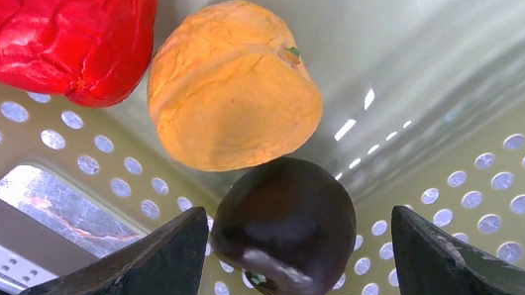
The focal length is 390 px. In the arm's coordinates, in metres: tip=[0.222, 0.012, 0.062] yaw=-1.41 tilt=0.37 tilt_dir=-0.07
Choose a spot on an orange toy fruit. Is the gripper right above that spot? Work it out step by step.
Orange toy fruit: pixel (234, 99)
Spot straight below the gripper: (294, 198)
Error right in the image ≈ -0.020 m
Error up in the image ≈ 0.045 m
Image right, in the arm's axes = (cos(yaw), sin(yaw)) = (cos(-1.41), sin(-1.41)) = (0.160, -0.987)
Image up, in the arm's axes = (-sin(yaw), cos(yaw)) = (0.987, 0.160)
Move = error right * image right + error up * image up = -0.020 * (0.160, -0.987) + 0.045 * (0.987, 0.160) = (0.041, 0.027) m
Goal = tip + move = (0.222, 0.012) + (0.041, 0.027) = (0.263, 0.039) m
Distance to move = sqrt(0.041^2 + 0.027^2) = 0.049 m
Lined up (within 0.02 m)? 0.049 >= 0.02, so no
